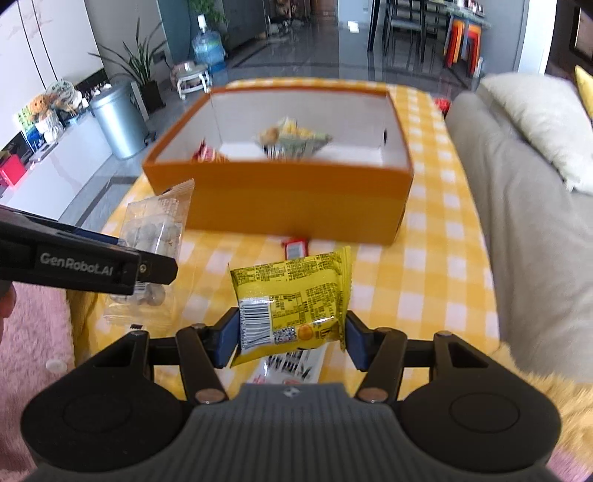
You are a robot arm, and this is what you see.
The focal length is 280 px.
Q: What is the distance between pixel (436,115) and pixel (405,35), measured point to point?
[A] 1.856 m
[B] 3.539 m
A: [B]
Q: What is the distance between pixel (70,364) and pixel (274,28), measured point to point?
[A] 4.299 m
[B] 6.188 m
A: [A]
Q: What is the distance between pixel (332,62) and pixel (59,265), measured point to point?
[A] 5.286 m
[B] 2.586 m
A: [B]
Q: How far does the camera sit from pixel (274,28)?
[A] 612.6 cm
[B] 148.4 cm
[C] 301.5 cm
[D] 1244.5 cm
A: [C]
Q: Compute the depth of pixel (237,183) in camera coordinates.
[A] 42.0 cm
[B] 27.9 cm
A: [B]
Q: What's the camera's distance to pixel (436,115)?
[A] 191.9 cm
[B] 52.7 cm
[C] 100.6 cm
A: [B]
